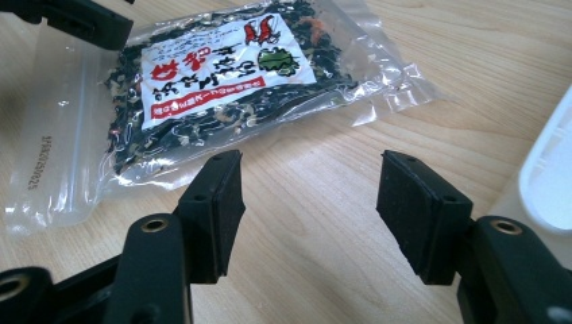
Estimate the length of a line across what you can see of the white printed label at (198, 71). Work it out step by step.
Physical size: about 11.7 cm
Edges: (142, 87), (298, 45)
Size in the image = sqrt((298 - 142)^2 + (87 - 45)^2) = 162 px
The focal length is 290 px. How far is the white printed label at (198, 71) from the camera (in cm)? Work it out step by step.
Depth = focal length * physical size / size in the image = 290 * 11.7 / 162 = 20.9 cm
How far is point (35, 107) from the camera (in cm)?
23.2
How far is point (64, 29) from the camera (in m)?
0.176
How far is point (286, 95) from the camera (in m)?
0.186
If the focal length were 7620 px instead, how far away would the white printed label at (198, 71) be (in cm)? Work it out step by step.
Depth = focal length * physical size / size in the image = 7620 * 11.7 / 162 = 550.3 cm
